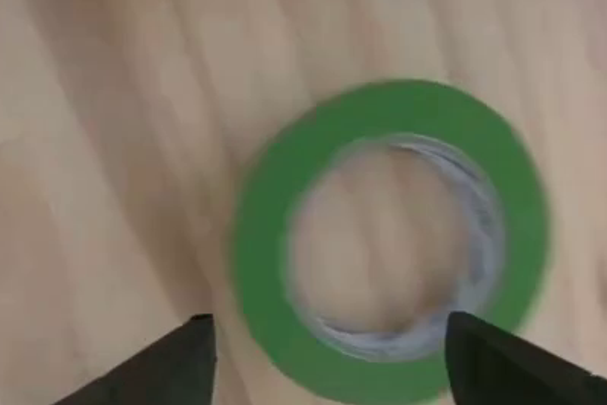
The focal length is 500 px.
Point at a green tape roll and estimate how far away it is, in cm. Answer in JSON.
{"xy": [411, 114], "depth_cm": 16.6}
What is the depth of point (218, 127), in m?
0.181
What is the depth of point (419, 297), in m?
0.201
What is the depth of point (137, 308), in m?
0.188
